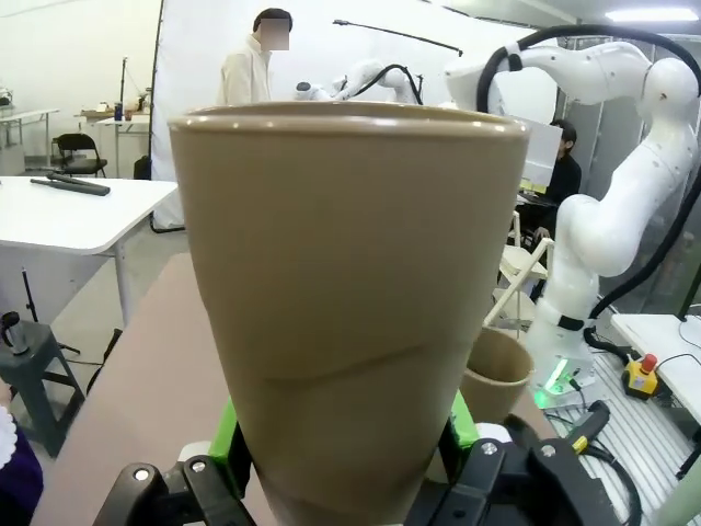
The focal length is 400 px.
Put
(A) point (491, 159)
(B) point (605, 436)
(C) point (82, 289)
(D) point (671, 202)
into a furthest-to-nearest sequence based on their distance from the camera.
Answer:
1. (D) point (671, 202)
2. (C) point (82, 289)
3. (B) point (605, 436)
4. (A) point (491, 159)

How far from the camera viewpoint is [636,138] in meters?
2.473

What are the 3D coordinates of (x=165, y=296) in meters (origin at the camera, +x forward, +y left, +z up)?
(0.607, 0.302, -0.047)

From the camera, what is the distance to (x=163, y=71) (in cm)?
243.6

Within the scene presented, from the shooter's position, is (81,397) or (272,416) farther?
(81,397)

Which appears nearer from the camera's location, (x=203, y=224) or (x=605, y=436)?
(x=203, y=224)

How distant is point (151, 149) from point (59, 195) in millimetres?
1824

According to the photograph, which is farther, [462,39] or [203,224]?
[462,39]

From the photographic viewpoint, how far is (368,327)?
2.63 inches

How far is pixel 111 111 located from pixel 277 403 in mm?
3982

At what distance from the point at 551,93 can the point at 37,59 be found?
534.7 centimetres

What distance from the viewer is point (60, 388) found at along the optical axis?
1.266 m

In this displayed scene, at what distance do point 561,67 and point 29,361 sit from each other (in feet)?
5.294

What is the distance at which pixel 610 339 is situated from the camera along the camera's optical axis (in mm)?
898

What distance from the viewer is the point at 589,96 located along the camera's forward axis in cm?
61.3

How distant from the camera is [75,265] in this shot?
87.56 inches

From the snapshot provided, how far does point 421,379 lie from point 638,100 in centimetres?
81.5

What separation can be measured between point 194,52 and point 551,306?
2833mm

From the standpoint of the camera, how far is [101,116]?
115.82 inches

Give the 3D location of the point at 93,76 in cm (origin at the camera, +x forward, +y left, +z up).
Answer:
(319.4, 267.0, 200.6)

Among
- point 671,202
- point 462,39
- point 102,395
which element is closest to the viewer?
point 102,395

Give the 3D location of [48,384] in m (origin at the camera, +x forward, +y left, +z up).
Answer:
(1.259, 1.245, -0.484)

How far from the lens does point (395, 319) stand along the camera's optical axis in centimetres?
6.7
